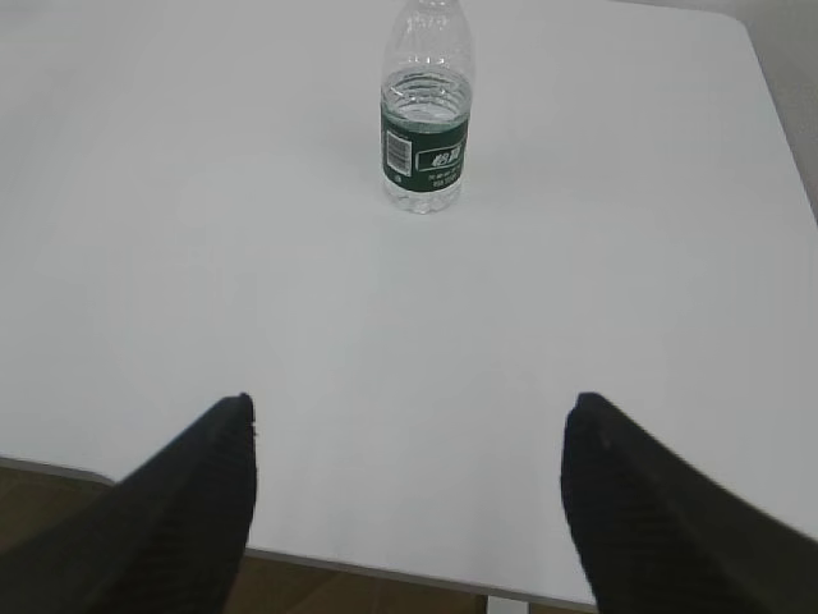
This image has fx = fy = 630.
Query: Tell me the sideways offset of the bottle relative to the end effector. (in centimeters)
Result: right 1.9
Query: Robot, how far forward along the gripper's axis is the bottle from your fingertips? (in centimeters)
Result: 29.9
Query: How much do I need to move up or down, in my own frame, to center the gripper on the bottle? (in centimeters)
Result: up 2.6
